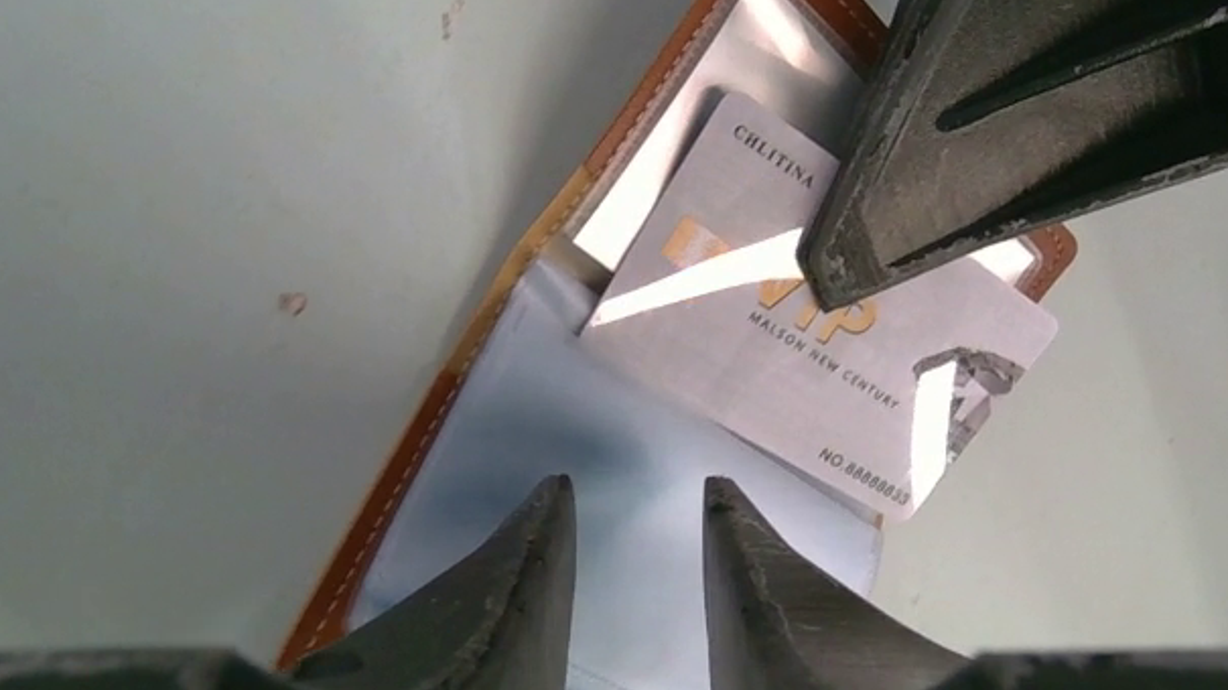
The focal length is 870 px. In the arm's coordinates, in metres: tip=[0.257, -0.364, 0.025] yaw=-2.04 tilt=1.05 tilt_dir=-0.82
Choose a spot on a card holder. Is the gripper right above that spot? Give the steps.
Card holder: at (776, 39)
Spot straight below the gripper: (594, 493)
Offset right in the image ≈ 0.023 m
Offset up in the image ≈ 0.081 m
Image right, in the arm's axes = (cos(yaw), sin(yaw)) = (cos(-2.04), sin(-2.04)) = (-0.452, -0.892)
Image up, in the arm's axes = (-sin(yaw), cos(yaw)) = (0.892, -0.452)
Move = offset right × image right + offset up × image up = 0.023 × (-0.452, -0.892) + 0.081 × (0.892, -0.452) = (0.062, -0.057) m
Target = tip + move = (0.257, -0.364) + (0.062, -0.057) = (0.319, -0.421) m
Distance to move = √(0.062² + (-0.057)²) = 0.084 m
Lined up (within 0.02 m)? 0.084 ≥ 0.02, so no
